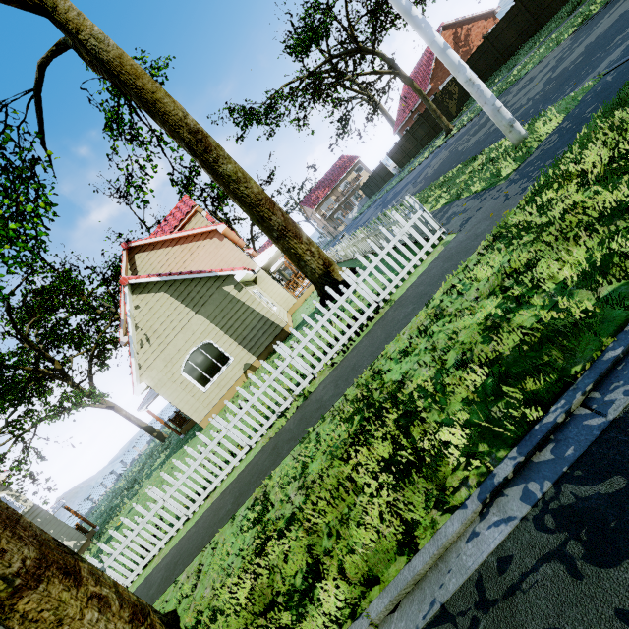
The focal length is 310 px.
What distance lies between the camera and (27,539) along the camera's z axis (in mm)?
3496

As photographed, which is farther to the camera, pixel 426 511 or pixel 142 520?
pixel 142 520

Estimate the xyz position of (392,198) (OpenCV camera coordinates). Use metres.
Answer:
(5.68, -8.47, 22.88)

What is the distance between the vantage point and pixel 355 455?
3.37 m

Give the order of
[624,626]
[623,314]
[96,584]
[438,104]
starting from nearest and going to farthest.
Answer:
[624,626] → [623,314] → [96,584] → [438,104]

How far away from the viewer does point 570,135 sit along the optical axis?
202 inches

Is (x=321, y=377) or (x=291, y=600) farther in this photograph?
(x=321, y=377)

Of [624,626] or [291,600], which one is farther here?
[291,600]

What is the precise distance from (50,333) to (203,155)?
80.2 ft

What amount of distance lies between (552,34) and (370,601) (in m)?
22.5

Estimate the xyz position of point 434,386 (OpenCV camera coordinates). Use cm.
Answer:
(127, 76, 332)

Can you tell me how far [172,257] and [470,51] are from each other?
125 feet

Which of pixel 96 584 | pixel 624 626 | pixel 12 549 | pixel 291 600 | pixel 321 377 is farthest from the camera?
pixel 321 377

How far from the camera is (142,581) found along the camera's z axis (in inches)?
246

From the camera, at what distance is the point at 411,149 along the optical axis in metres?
33.4

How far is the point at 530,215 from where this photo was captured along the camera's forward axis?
4.23m

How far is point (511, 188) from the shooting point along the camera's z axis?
5.52m

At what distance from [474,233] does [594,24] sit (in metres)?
10.8

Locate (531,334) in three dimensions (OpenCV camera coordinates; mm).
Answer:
(1927, 179, 2797)

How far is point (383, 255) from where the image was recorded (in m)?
6.37

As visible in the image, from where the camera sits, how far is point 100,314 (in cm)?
3350

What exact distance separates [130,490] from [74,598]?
75.9 feet

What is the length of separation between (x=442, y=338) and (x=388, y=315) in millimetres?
2004
